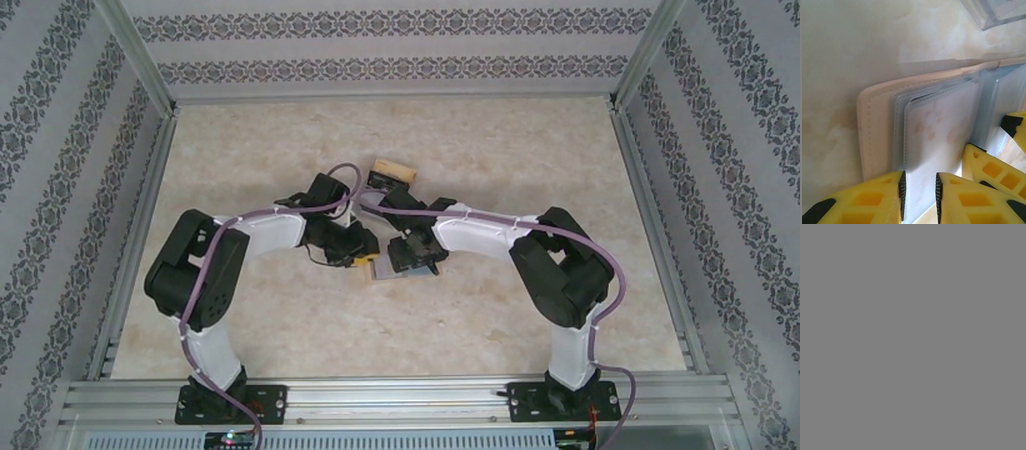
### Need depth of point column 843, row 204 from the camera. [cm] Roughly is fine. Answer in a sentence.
I'd estimate 6cm.

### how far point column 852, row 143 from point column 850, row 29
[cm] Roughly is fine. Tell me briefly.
Straight line: 5cm.

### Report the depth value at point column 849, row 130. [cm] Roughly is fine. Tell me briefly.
8cm.

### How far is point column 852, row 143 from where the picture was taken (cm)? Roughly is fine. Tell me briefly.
Maybe 8cm.

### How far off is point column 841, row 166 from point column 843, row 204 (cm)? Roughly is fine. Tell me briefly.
Estimated: 2cm.

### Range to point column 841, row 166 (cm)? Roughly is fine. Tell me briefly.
Maybe 8cm.

